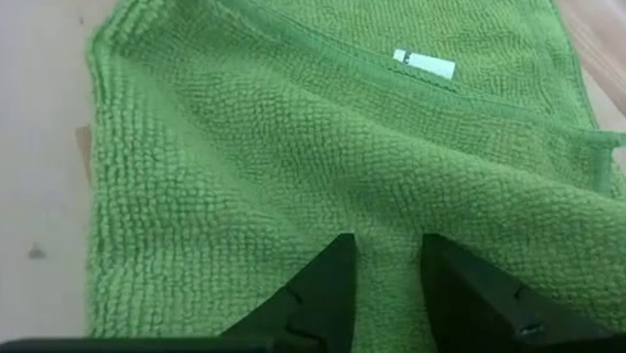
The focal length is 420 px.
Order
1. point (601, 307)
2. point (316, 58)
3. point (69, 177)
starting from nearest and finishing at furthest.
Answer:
point (601, 307) → point (69, 177) → point (316, 58)

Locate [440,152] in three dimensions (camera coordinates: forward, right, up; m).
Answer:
(0.114, 0.036, 0.007)

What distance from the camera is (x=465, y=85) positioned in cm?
14.1

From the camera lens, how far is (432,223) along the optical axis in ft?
0.360

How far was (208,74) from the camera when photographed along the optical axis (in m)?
0.129

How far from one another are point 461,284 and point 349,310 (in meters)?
0.023

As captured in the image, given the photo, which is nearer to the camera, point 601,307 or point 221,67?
point 601,307

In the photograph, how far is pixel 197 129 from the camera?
0.121m

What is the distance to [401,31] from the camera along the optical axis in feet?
0.497

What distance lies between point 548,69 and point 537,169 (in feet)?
0.154

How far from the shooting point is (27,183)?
117 millimetres

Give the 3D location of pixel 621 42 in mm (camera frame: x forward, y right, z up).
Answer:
(164, 131, 57)

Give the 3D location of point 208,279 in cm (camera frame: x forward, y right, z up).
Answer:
(10.1, -2.4, -2.4)

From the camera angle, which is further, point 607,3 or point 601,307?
point 607,3

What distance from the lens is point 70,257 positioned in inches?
4.31

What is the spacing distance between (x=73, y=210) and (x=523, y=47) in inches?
6.24

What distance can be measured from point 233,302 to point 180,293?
0.012 m

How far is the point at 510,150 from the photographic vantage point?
0.129 metres

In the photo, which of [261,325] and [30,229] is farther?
[30,229]

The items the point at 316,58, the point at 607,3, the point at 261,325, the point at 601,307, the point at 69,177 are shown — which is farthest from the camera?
the point at 607,3

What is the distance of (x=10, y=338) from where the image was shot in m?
0.103

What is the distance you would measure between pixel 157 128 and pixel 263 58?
42 mm

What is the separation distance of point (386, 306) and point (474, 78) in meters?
0.088
